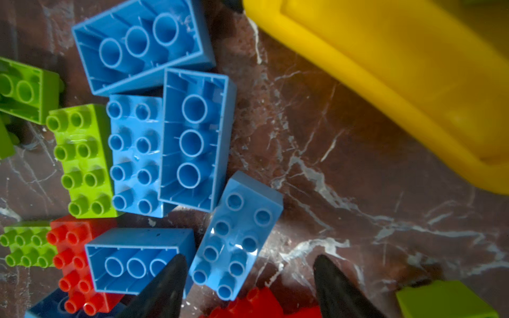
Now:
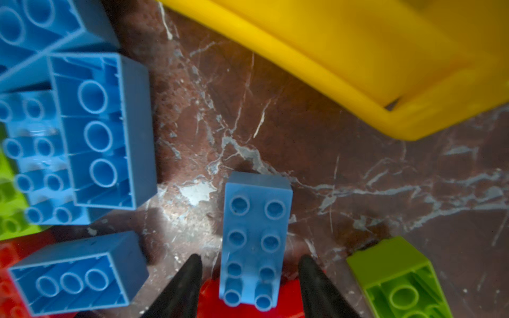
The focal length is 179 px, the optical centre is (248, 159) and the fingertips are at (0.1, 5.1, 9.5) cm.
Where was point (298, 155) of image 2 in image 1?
[362, 184]
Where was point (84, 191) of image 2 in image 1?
[166, 188]
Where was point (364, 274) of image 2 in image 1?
[414, 312]
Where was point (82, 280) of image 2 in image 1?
[146, 267]
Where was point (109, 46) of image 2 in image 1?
[209, 65]
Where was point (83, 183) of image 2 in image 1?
[167, 181]
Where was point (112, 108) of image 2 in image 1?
[207, 120]
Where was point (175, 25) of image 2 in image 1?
[266, 52]
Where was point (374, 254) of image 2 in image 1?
[427, 293]
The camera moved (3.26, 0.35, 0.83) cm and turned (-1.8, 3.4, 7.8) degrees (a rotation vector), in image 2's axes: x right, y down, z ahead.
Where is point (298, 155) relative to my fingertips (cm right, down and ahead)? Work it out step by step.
Match in image 1: (362, 184)
Lens distortion: small
Corrected for the turn = (362, 184) rotated by (1.8, -3.4, -7.8) degrees = (349, 163)
Disparity in x = 349 - 298 = 51 px
Pixels from centre = 349 - 248 = 101 px
Depth = (focal length × move right - pixels from centre × move ahead) / disparity = (179 × 3.26 - 101 × 0.83) / 51 = (583.54 - 83.83) / 51 = 499.71 / 51 = 9.8 cm
Right of the camera = (x - centre x) × depth / focal length = (298 - 248) × 9.8 / 179 = 2.7 cm
Down from the camera = (y - centre y) × depth / focal length = (155 - 159) × 9.8 / 179 = -0.2 cm
Offset = (right, down, depth) - fingertips = (2.7, -0.2, 9.8) - (0.1, 5.1, 9.5) = (2.6, -5.3, 0.3) cm
Would closing now pinch that exact spot? no
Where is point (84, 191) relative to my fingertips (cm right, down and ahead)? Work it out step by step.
Match in image 1: (166, 188)
Lens distortion: small
Corrected for the turn = (166, 188) rotated by (1.8, -3.4, -7.8) degrees = (158, 195)
Disparity in x = 158 - 84 = 74 px
Pixels from centre = 158 - 248 = -90 px
Depth = (focal length × move right - pixels from centre × move ahead) / disparity = (179 × 3.26 - (-90) × 0.83) / 74 = (583.54 - (-74.7)) / 74 = 658.24 / 74 = 8.9 cm
Right of the camera = (x - centre x) × depth / focal length = (84 - 248) × 8.9 / 179 = -8.2 cm
Down from the camera = (y - centre y) × depth / focal length = (191 - 159) × 8.9 / 179 = 1.6 cm
Offset = (right, down, depth) - fingertips = (-8.2, 1.6, 8.9) - (0.1, 5.1, 9.5) = (-8.3, -3.5, -0.6) cm
Would closing now pinch that exact spot? no
